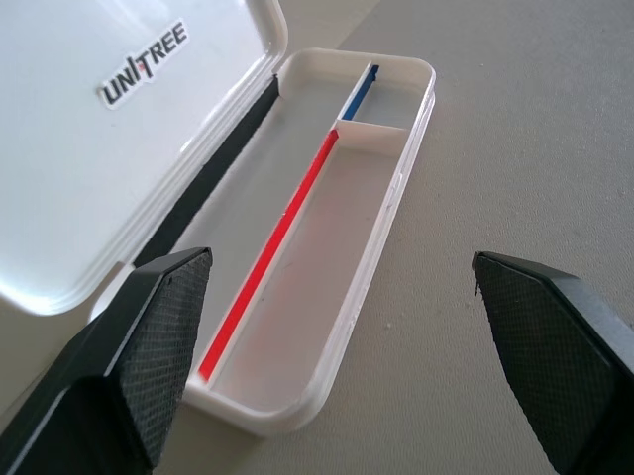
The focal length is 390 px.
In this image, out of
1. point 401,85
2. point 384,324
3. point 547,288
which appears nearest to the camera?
point 547,288

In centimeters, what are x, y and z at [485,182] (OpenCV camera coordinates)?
(8.5, -2.8, 19.6)

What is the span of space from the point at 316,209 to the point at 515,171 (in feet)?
0.339

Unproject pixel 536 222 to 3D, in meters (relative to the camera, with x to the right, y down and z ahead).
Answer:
(0.101, -0.008, 0.179)

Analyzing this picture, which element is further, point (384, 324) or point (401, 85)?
point (401, 85)

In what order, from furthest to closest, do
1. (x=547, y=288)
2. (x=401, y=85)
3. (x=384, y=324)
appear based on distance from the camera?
(x=401, y=85), (x=384, y=324), (x=547, y=288)

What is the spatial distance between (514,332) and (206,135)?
0.174m

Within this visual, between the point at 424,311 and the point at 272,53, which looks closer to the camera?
the point at 424,311

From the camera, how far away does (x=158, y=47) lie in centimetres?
17.0

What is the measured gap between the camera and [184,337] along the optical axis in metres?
0.081

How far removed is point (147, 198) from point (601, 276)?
200mm

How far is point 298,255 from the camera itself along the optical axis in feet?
0.586

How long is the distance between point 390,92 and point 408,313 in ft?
0.474

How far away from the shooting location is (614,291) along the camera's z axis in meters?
0.155

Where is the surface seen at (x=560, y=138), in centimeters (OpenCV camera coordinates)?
(13.0, -5.4, 20.7)

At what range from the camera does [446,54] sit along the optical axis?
256mm

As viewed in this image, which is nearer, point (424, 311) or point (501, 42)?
point (424, 311)

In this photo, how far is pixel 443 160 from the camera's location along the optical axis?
206 mm

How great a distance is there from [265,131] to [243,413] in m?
0.157

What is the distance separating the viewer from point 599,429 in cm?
6.1

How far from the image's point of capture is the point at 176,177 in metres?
0.184

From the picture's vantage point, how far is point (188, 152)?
196 mm

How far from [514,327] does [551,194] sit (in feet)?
0.432
